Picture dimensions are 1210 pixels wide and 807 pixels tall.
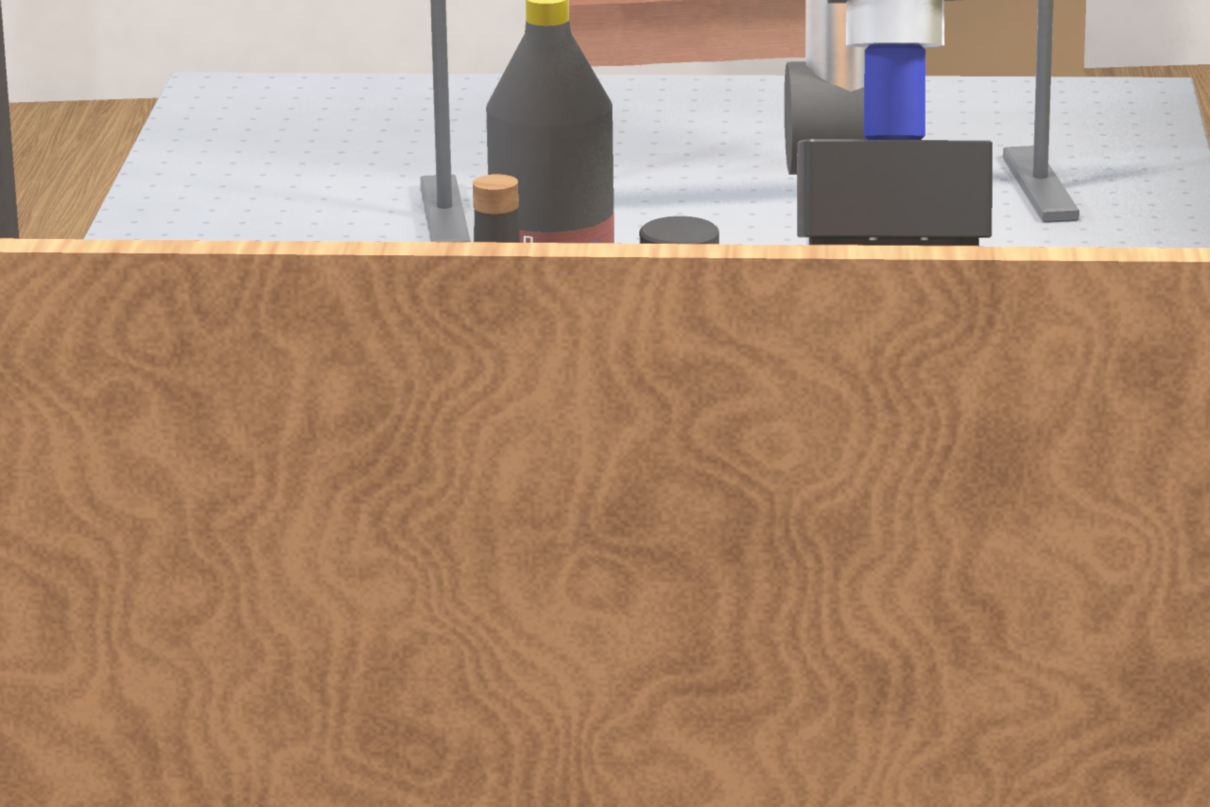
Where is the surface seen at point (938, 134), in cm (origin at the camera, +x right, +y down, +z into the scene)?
(28.7, -23.2, 336.1)

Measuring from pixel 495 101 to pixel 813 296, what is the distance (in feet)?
2.37

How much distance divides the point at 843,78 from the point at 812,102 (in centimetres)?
2.9

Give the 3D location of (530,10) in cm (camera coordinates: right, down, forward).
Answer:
(-5.1, -26.9, 267.1)

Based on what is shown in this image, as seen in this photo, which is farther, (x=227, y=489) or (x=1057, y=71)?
(x=1057, y=71)

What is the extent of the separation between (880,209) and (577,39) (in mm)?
661

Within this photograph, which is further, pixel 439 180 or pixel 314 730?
pixel 439 180

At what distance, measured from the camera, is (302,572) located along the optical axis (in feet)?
6.85

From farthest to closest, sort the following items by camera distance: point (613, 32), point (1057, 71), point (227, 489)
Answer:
point (1057, 71), point (613, 32), point (227, 489)

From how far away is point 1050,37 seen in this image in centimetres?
317.0

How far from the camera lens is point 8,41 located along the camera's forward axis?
5730 mm

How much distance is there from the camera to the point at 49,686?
2.12 metres

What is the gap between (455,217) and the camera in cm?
314.8

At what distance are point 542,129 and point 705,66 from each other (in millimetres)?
3163

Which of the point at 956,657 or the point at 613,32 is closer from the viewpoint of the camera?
the point at 956,657

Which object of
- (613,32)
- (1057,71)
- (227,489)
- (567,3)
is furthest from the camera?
(1057,71)

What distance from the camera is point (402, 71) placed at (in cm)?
578.4

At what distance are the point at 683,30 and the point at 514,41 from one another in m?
2.64

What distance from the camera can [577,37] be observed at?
3.15 metres

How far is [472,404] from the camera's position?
2.04 metres

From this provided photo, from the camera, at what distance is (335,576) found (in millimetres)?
2087

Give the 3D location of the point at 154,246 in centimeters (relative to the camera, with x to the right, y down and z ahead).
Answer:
(-23.5, -8.2, 203.2)

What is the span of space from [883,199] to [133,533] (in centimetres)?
66.0
